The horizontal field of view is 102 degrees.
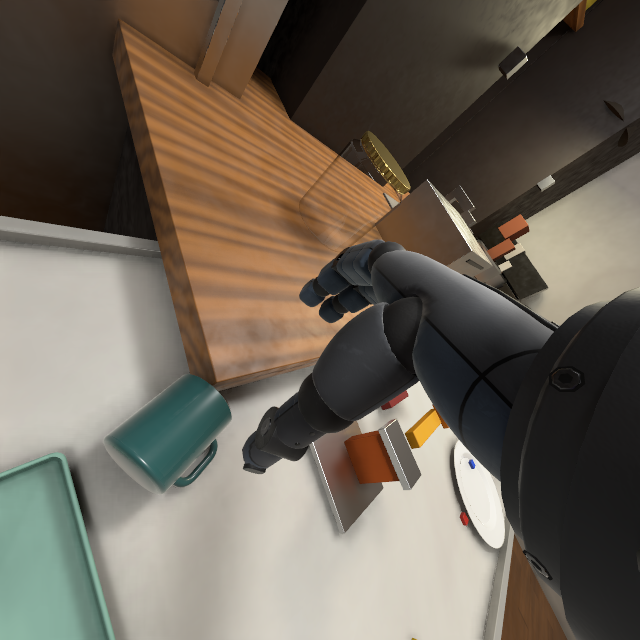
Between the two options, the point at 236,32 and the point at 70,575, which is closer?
the point at 70,575

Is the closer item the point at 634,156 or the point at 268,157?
the point at 268,157

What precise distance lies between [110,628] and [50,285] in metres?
0.366

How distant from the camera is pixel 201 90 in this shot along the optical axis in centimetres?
59.1

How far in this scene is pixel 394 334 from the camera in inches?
2.78

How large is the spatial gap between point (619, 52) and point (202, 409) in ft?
9.518

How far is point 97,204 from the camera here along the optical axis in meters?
0.825

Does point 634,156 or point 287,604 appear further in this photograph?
point 634,156

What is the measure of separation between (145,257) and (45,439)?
0.915 feet

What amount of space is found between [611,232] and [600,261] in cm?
23.6

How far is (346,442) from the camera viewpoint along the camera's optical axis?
504 mm

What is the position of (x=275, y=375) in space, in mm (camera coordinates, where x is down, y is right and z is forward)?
(98, -79, 451)

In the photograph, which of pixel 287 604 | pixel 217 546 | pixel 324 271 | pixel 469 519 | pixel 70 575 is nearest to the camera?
pixel 324 271

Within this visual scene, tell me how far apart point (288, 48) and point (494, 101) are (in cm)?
195.1

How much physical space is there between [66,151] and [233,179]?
0.532m

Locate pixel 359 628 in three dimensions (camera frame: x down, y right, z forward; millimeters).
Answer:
(469, 60, 389)

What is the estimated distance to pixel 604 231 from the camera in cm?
213.1

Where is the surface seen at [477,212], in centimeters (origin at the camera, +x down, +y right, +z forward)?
(-87.4, 128.0, 207.8)

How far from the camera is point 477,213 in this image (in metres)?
2.078

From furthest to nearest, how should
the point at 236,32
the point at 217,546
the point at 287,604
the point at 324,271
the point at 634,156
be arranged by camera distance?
the point at 634,156 → the point at 236,32 → the point at 287,604 → the point at 217,546 → the point at 324,271

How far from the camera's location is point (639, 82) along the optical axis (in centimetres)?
151.2

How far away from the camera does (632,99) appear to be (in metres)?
1.532

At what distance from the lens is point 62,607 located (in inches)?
8.89
